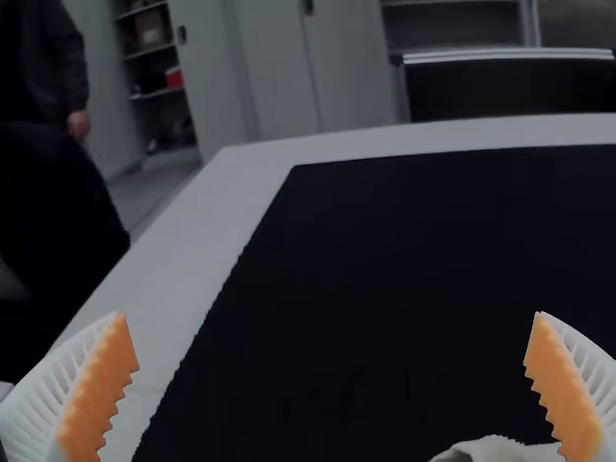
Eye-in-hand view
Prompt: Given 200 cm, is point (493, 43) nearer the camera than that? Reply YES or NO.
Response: NO

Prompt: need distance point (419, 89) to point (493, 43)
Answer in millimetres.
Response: 2391 mm

